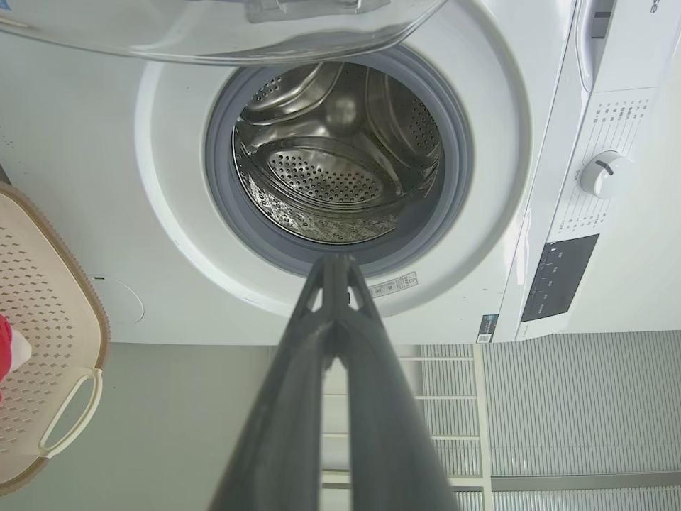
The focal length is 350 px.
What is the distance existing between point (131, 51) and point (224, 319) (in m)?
0.40

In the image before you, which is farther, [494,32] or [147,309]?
[147,309]

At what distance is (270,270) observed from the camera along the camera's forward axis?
55.3 centimetres

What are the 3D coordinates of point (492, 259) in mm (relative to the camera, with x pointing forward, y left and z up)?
(500, -217, -6)

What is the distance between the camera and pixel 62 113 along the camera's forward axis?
0.41 metres

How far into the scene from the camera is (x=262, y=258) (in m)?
0.54

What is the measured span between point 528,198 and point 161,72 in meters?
0.47

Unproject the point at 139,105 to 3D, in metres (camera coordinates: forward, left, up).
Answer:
(0.398, 0.236, 0.176)

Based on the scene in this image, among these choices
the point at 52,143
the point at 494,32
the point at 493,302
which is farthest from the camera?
the point at 493,302

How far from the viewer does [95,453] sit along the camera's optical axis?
0.65 m

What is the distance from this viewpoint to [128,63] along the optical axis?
0.37m

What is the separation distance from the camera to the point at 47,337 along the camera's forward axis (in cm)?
47.9

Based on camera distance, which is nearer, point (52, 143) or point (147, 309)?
point (52, 143)

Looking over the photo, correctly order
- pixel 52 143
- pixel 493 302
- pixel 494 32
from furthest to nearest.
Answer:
1. pixel 493 302
2. pixel 52 143
3. pixel 494 32

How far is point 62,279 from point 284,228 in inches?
11.85

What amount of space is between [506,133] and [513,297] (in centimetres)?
26.0

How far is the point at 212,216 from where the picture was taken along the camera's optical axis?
500 mm

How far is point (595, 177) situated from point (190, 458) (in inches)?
45.40

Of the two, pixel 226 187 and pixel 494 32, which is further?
pixel 226 187

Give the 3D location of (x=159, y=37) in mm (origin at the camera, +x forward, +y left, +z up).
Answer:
(356, 192, 232)

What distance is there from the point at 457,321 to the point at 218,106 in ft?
1.54

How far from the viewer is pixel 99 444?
0.66m

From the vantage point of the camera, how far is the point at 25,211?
14.97 inches
